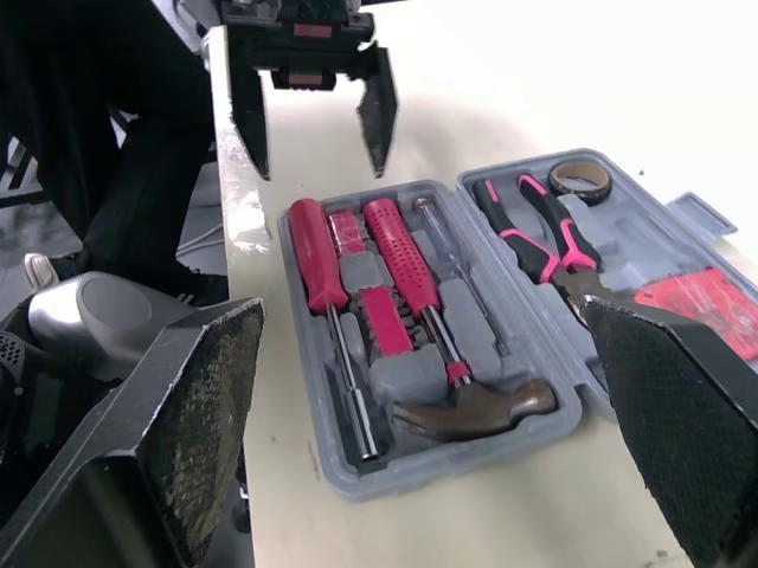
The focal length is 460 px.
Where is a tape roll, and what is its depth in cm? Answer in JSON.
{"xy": [580, 178], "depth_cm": 33.1}
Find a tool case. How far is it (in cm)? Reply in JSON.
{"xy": [648, 241], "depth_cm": 28.3}
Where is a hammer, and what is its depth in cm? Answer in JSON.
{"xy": [482, 413], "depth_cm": 21.2}
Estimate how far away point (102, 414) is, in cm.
6.0
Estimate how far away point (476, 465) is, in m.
0.200
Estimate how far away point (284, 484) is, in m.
0.205
